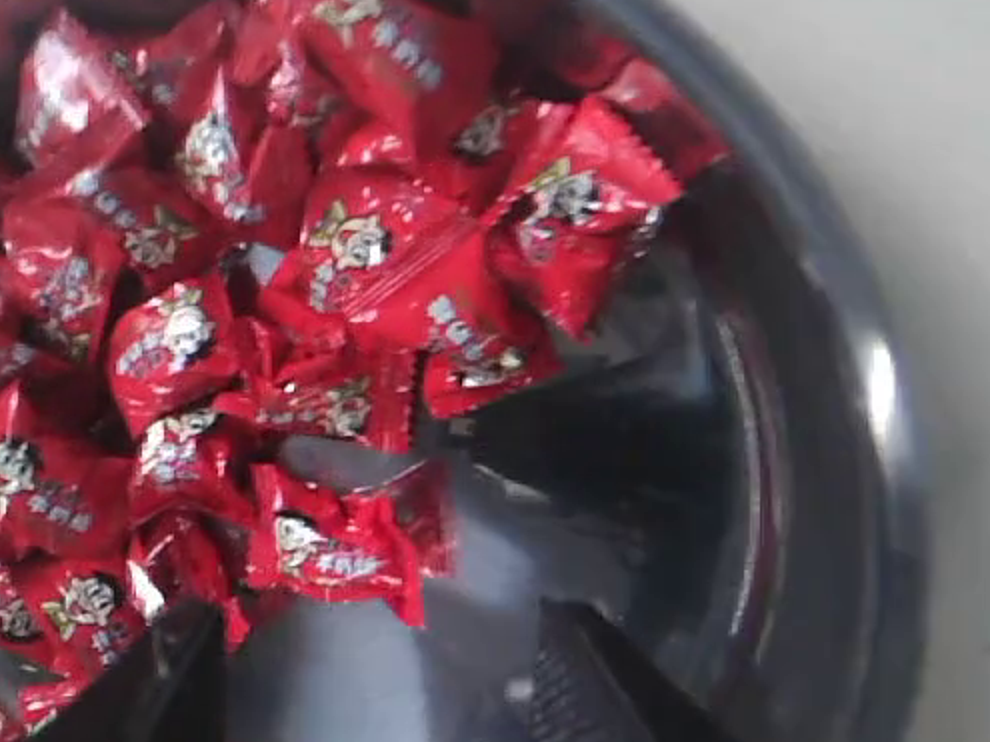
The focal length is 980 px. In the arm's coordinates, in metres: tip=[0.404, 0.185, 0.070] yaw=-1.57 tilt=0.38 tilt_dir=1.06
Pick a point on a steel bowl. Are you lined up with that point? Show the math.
Steel bowl: pixel (715, 485)
Where the gripper would land: (522, 495)
Gap right in the image ≈ 0.037 m
Gap up in the image ≈ 0.006 m
Image right, in the arm's axes = (cos(yaw), sin(yaw)) = (cos(-1.57), sin(-1.57)) = (0.001, -1.000)
Image up, in the arm's axes = (-sin(yaw), cos(yaw)) = (1.000, 0.001)
Move = gap right × image right + gap up × image up = 0.037 × (0.001, -1.000) + 0.006 × (1.000, 0.001) = (0.006, -0.037) m
Target = tip + move = (0.404, 0.185) + (0.006, -0.037) = (0.410, 0.148) m
Distance to move = √(0.006² + (-0.037)²) = 0.037 m
Lined up (within 0.02 m)? 0.037 ≥ 0.02, so no
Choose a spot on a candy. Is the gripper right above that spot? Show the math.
Candy: pixel (43, 489)
Where the gripper would land: (522, 495)
Gap right in the image ≈ -0.091 m
Gap up in the image ≈ 0.001 m
Image right, in the arm's axes = (cos(yaw), sin(yaw)) = (cos(-1.57), sin(-1.57)) = (0.001, -1.000)
Image up, in the arm's axes = (-sin(yaw), cos(yaw)) = (1.000, 0.001)
Move = gap right × image right + gap up × image up = -0.091 × (0.001, -1.000) + 0.001 × (1.000, 0.001) = (0.001, 0.091) m
Target = tip + move = (0.404, 0.185) + (0.001, 0.091) = (0.405, 0.276) m
Distance to move = √(0.001² + 0.091²) = 0.091 m
Lined up (within 0.02 m)? 0.091 ≥ 0.02, so no
